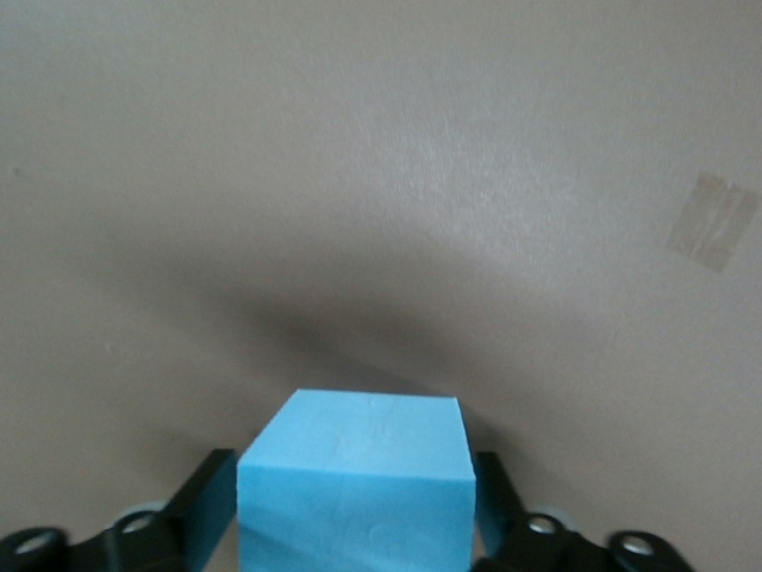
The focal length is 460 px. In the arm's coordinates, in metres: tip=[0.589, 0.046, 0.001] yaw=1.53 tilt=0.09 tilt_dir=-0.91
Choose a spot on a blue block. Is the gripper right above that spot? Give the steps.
Blue block: at (358, 483)
Going straight down, the gripper lands at: (355, 465)
Error right in the image ≈ 0.006 m
Error up in the image ≈ 0.018 m (measured parallel to the ground, though from here the point appears below the landing spot)
Image right, in the arm's axes = (cos(yaw), sin(yaw)) = (cos(1.53), sin(1.53)) = (0.041, 0.999)
Image up, in the arm's axes = (-sin(yaw), cos(yaw)) = (-0.999, 0.041)
Move = error right * image right + error up * image up = 0.006 * (0.041, 0.999) + 0.018 * (-0.999, 0.041) = (-0.018, 0.007) m
New position = tip + move = (0.589, 0.046) + (-0.018, 0.007) = (0.571, 0.053) m
Distance to move = sqrt((-0.018)^2 + 0.007^2) = 0.019 m
Lined up (within 0.02 m)? 0.019 < 0.02, so yes
